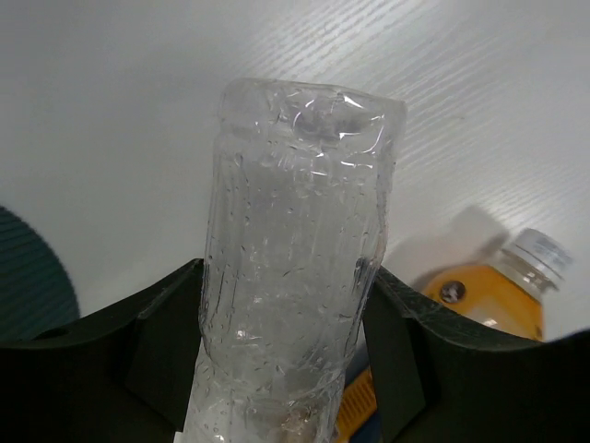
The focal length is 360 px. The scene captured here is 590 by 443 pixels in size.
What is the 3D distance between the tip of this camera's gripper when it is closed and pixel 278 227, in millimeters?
43

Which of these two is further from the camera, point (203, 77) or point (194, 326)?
point (203, 77)

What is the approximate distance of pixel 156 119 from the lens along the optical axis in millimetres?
205

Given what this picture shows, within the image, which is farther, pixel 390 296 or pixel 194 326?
pixel 194 326

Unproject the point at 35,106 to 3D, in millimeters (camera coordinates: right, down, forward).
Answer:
(-150, -69, 204)

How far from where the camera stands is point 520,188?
0.211m

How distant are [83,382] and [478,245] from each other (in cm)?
21.7

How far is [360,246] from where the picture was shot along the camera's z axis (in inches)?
7.88

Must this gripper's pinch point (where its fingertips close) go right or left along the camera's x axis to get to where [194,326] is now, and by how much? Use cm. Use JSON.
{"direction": "left", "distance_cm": 3.0}

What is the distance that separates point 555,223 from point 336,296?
142 mm

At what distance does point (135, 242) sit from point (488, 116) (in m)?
0.221

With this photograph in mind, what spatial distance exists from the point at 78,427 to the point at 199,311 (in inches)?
2.63

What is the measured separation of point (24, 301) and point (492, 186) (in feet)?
0.879

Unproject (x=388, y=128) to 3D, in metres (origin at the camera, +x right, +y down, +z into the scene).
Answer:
(0.050, -0.054, 0.198)

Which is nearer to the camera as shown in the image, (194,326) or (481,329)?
(481,329)

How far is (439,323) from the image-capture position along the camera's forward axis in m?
0.081

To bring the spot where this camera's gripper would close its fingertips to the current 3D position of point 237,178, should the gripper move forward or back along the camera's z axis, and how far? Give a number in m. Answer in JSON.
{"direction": "forward", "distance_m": 0.040}

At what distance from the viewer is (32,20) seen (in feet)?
0.637

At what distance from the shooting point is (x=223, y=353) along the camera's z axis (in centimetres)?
19.9

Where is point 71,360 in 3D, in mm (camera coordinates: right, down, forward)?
(-38, 22, 59)

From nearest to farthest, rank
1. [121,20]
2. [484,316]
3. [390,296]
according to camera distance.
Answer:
[390,296] → [484,316] → [121,20]

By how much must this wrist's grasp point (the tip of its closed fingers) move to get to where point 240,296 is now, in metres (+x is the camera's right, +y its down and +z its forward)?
(-0.025, 0.021, 0.044)

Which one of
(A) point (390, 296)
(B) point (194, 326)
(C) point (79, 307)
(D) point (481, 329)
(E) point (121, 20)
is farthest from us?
(C) point (79, 307)

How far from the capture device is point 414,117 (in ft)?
0.665

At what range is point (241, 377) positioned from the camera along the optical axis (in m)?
0.200

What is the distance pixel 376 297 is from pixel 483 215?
13.5 cm

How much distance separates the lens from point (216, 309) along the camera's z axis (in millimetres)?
191
